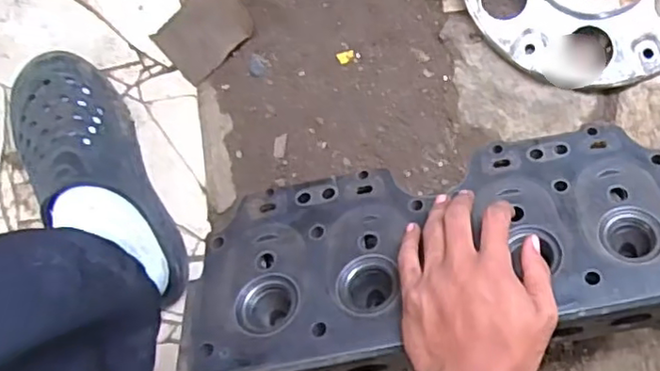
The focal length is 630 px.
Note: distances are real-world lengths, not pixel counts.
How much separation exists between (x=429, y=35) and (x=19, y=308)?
0.423 m

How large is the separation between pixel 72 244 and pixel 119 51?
0.287 m

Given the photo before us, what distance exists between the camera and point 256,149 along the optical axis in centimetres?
67.8

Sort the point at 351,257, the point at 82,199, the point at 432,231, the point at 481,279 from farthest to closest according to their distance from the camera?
1. the point at 82,199
2. the point at 351,257
3. the point at 432,231
4. the point at 481,279

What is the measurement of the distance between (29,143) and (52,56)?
0.087 metres

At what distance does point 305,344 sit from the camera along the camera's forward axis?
1.638 ft

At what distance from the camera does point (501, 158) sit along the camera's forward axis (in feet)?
1.810

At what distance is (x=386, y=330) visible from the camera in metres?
0.484

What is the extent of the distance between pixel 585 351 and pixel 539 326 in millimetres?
240

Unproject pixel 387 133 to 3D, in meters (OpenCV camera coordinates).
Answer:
(0.061, -0.054, 0.645)

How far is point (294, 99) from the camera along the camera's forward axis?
0.668m

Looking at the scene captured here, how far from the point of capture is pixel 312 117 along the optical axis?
2.178 ft

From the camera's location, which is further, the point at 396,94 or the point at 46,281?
the point at 396,94

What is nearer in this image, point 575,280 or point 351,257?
point 575,280

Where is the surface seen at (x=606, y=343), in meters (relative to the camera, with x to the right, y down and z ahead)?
(0.279, 0.160, 0.615)

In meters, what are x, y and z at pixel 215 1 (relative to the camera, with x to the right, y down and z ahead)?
(-0.118, -0.195, 0.679)

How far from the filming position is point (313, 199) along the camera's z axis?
0.577m

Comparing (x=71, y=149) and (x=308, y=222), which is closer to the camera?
(x=308, y=222)

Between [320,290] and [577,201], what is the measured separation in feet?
0.730

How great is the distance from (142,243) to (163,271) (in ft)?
0.121

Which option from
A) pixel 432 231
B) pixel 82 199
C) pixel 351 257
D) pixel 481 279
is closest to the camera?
pixel 481 279

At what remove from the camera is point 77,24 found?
27.69 inches

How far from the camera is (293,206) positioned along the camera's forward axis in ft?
1.900
